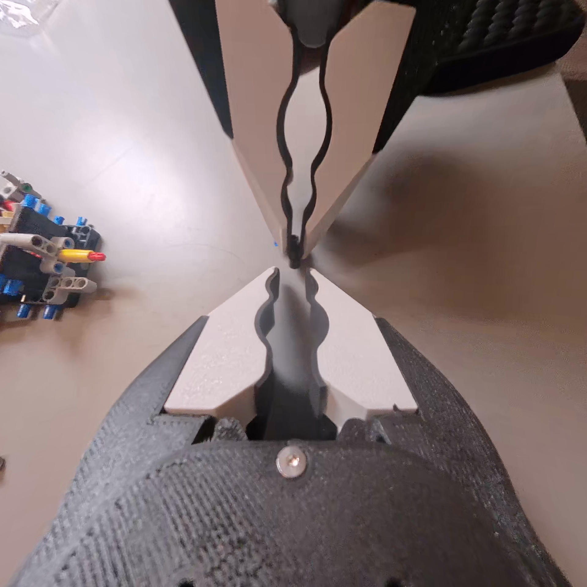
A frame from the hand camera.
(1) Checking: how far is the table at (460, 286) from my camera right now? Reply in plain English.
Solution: It's about 154 millimetres away.
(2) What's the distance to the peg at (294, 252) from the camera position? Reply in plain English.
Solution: About 144 millimetres.
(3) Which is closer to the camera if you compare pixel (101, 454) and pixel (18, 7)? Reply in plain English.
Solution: It looks like pixel (101, 454) is nearer.
